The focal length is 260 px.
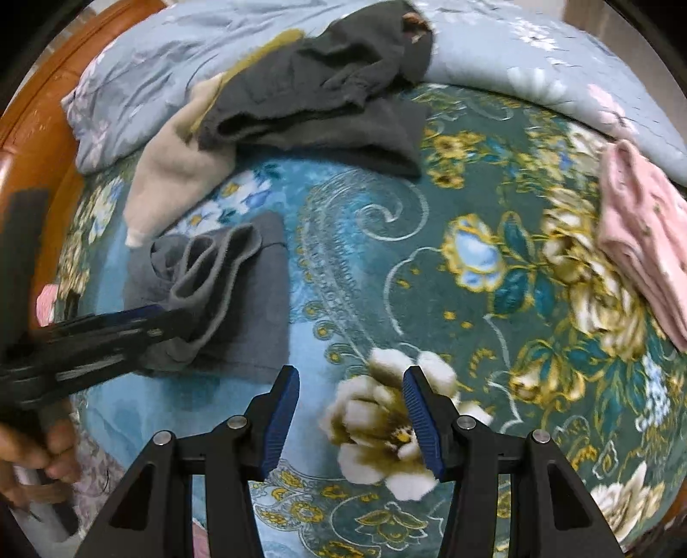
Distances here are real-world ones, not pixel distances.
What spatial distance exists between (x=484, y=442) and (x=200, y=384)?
0.331 m

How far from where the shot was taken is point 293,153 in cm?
34.0

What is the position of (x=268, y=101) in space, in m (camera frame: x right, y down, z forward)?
(-0.108, -0.266, 0.278)

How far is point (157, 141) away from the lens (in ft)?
0.996

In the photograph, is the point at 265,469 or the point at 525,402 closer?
the point at 265,469

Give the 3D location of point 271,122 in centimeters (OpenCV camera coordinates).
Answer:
(-10.4, -23.6, 29.4)

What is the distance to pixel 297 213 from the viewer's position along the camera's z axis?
1.028 ft

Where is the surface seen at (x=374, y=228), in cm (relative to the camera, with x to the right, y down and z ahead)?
(3.0, -7.6, 29.3)

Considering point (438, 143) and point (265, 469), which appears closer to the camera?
point (265, 469)

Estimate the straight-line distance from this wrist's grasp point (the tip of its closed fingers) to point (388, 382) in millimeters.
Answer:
142

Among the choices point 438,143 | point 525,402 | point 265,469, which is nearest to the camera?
point 265,469

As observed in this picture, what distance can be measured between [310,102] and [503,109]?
1.076 ft

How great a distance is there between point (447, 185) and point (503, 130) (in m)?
0.180

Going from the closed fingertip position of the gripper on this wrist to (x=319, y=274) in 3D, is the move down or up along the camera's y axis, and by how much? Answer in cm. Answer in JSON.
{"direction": "up", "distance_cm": 6.1}

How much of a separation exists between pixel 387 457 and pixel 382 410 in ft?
0.174

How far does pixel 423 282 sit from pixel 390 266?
0.130 ft

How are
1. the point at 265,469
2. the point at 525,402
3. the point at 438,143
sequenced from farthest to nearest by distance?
the point at 438,143 → the point at 525,402 → the point at 265,469

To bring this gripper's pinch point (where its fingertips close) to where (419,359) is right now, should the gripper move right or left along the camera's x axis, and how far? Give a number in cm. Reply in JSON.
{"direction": "right", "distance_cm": 7.0}

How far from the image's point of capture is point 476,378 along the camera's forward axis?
244 millimetres

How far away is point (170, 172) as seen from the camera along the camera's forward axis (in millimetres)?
323

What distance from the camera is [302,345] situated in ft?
0.921

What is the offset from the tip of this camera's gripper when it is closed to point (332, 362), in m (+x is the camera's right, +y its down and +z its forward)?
(-0.017, 0.033, 0.144)

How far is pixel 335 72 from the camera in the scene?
274 mm

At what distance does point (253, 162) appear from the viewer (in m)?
0.354

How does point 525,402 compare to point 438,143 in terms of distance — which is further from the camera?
point 438,143

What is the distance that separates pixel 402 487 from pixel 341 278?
0.784ft

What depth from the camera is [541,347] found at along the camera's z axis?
0.784ft
